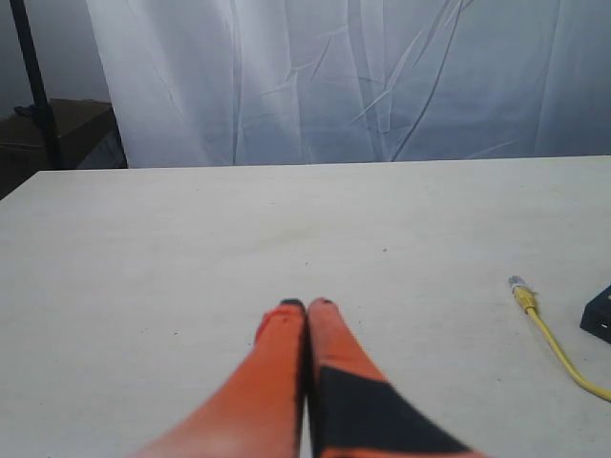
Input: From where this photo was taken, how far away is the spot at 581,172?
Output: 25.5 in.
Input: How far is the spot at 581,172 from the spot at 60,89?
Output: 37.5 in.
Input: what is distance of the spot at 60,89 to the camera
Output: 38.2 in.
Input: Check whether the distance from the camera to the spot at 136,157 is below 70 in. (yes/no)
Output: Yes.
